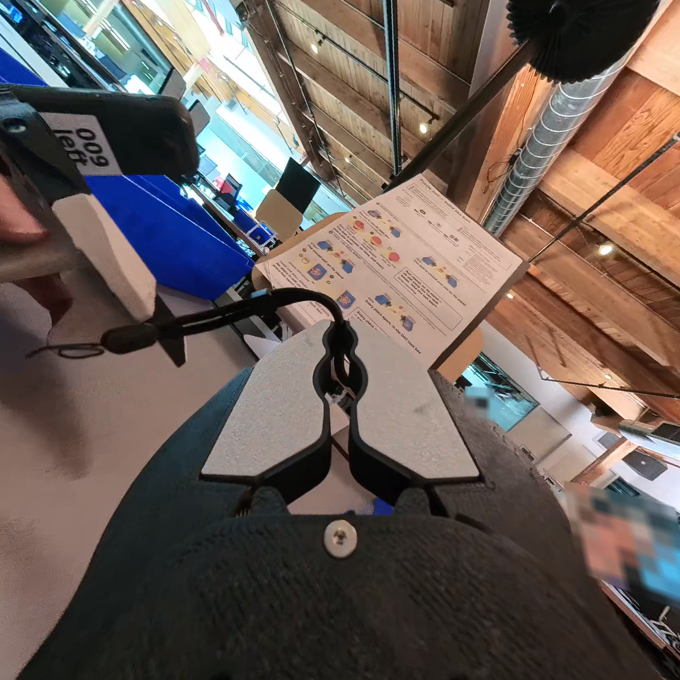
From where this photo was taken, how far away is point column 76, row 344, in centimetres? 16.2
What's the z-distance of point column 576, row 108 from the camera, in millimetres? 1725
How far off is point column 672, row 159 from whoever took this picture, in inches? 88.6
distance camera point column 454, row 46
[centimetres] 286.5
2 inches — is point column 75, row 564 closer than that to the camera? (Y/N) N.
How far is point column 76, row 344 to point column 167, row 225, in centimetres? 22.8
